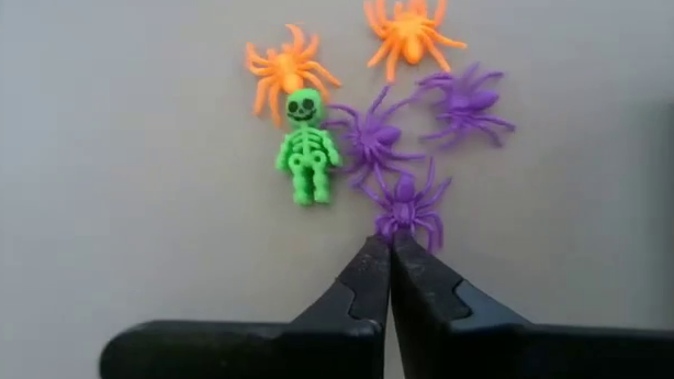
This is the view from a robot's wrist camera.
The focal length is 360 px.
Depth-wise, which is further back, pixel (x=378, y=300) or pixel (x=482, y=113)? Reply in plain English. -> Pixel (x=482, y=113) is further.
From the camera, how far is pixel (x=79, y=340)? Use metres. No need to be exact. Reply in plain English. -> Depth: 0.11 m.
Please tell me the depth of pixel (x=476, y=131) as seen from the camera. Use metres. No need to be exact. Reply in plain English. -> Approximately 0.11 m.
What depth would a depth sensor at the camera report for pixel (x=542, y=251)? Use metres. No need to be exact. Reply in plain English. -> Roughly 0.10 m.
Please tell me the depth of pixel (x=91, y=207) as seen from the camera. Use metres. No need to be exact. Reply in plain English. -> I'd estimate 0.12 m.
depth of pixel (x=569, y=204)
Use metres. No need to be exact. Reply in plain English. -> I'd estimate 0.10 m.
